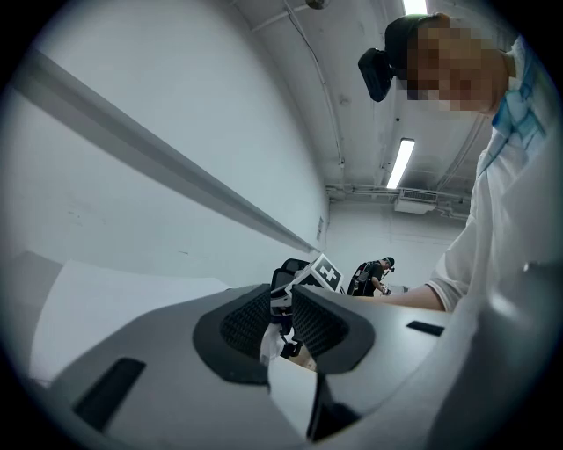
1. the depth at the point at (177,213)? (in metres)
0.688 m.
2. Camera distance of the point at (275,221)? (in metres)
1.406 m.
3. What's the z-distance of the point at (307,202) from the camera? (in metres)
2.137 m.
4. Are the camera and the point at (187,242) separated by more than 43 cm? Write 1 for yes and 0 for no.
1
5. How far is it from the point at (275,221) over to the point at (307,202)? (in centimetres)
93.9 cm.
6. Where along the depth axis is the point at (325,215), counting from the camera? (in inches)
129.1 in.
